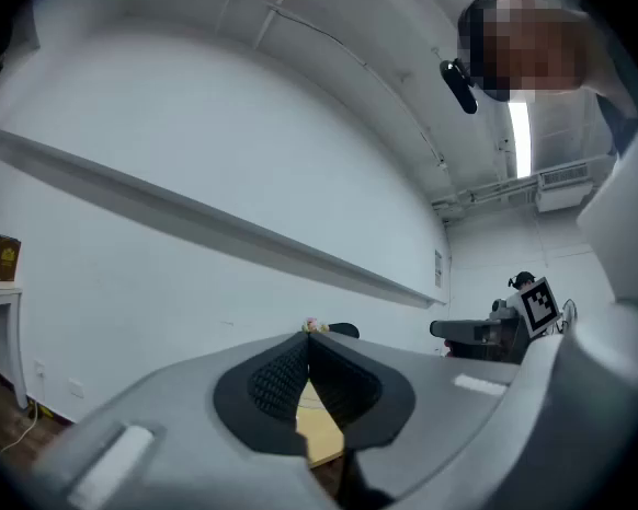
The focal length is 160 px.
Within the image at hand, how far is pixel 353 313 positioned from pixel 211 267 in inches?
44.32

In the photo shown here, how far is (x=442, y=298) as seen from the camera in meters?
2.538

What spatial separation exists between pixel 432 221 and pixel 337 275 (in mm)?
2453

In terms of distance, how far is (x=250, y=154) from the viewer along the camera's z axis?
792 mm

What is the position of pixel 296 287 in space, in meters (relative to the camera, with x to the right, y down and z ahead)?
(-0.146, 0.213, 1.063)

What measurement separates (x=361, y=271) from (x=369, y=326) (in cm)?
57.2

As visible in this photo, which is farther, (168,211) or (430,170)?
(430,170)

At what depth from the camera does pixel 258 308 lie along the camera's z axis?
89.1 centimetres

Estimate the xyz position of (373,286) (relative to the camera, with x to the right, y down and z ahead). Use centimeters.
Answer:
(52.9, 30.4, 156.4)

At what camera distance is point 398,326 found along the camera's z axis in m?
1.796

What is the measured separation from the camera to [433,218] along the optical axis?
8.929ft

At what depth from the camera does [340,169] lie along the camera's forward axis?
48.83 inches

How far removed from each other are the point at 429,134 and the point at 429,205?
142.0 cm

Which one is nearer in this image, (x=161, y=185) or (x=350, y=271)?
(x=161, y=185)

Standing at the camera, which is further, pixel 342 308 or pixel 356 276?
pixel 356 276

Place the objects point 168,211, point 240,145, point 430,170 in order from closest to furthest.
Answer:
point 168,211
point 240,145
point 430,170

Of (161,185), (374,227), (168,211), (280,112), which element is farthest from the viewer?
(374,227)

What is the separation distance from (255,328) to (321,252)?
60.5cm

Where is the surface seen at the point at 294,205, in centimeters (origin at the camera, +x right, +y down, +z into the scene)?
(-14.1, -29.0, 92.6)

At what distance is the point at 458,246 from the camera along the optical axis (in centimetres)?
294.0

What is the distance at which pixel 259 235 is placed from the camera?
0.946 m

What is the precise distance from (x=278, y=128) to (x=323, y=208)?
638mm

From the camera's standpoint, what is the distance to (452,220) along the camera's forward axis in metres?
3.110
